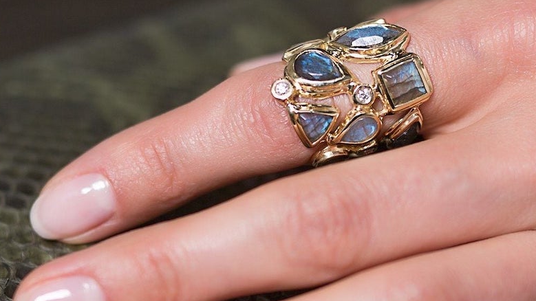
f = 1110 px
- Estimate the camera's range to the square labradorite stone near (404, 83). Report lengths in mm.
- Looks like 168mm.
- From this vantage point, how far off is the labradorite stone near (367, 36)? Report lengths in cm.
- Approximately 17.1cm.
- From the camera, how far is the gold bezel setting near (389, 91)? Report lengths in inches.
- The camera is 6.6in from the gold bezel setting near (389, 91).
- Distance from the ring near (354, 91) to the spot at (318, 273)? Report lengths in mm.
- ~28mm
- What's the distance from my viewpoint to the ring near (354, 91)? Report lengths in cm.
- It's 16.6cm away.
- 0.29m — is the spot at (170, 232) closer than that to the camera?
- Yes.
